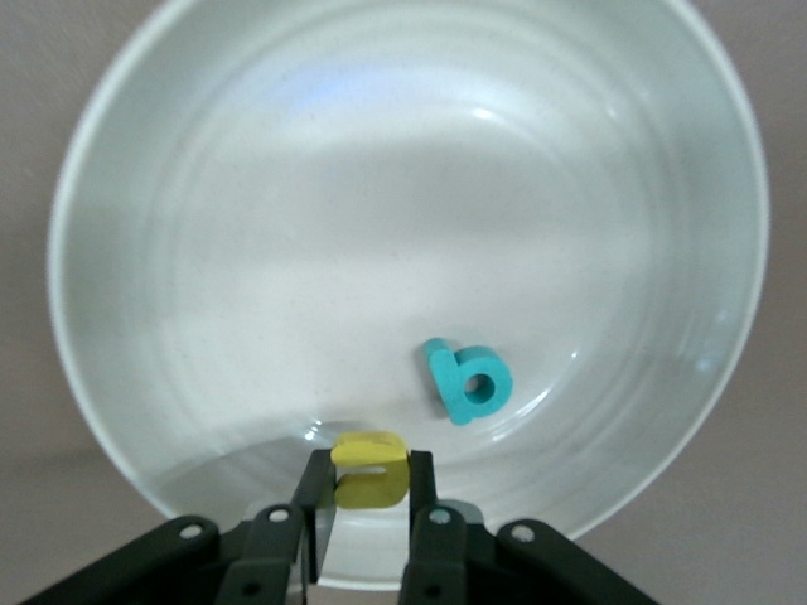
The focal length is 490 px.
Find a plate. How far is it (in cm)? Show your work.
Position in the image: (378, 189)
Opposite edges: (48, 269), (764, 269)
Span in pixels = 764 - 48 = 716 px
Physical span: about 19.5 cm
Distance from the camera = focal length * physical span / span in pixels = 490 * 19.5 / 716 = 13.3 cm
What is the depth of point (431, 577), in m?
0.090
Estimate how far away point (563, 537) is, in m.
0.109
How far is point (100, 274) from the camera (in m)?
0.123
